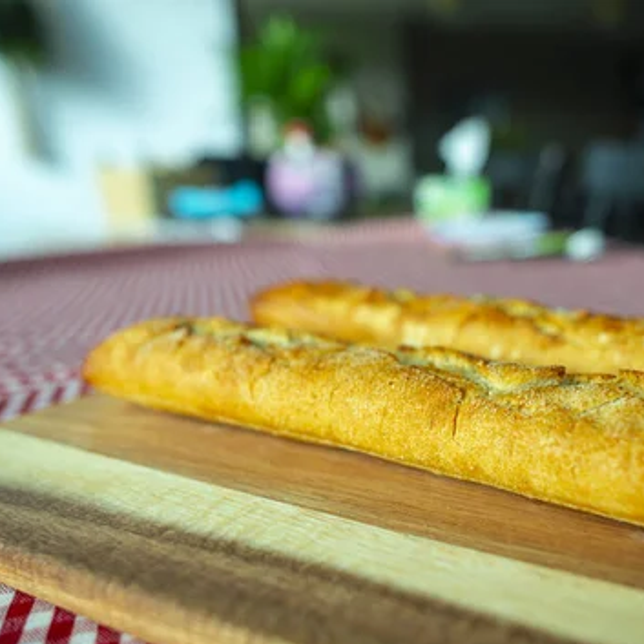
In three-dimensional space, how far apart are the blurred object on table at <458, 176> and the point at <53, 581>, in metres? Close to 1.45 metres.
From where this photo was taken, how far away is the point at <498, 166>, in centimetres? Somewhere near 261 centimetres.
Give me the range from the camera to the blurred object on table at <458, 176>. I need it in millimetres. About 1840 millimetres from the camera.
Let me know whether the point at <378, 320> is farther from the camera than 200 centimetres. nope
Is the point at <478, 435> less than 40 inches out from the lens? yep
